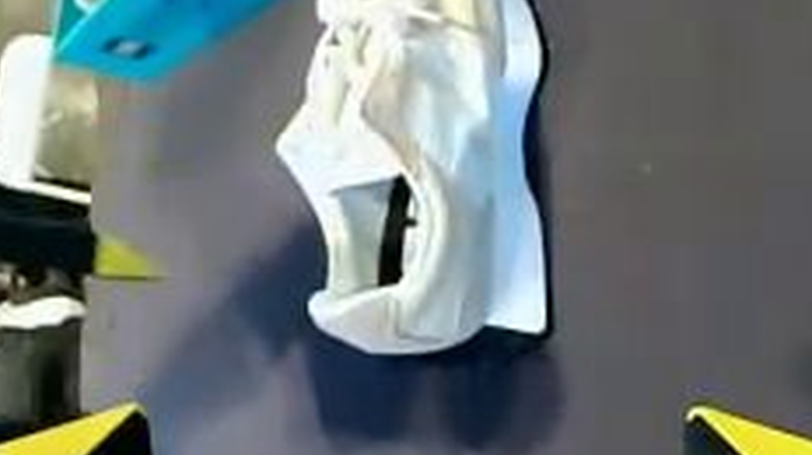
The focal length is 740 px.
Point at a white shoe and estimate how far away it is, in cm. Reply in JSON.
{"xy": [407, 134], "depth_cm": 36.9}
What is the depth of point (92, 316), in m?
0.99
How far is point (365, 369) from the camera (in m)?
0.51
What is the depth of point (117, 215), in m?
0.94
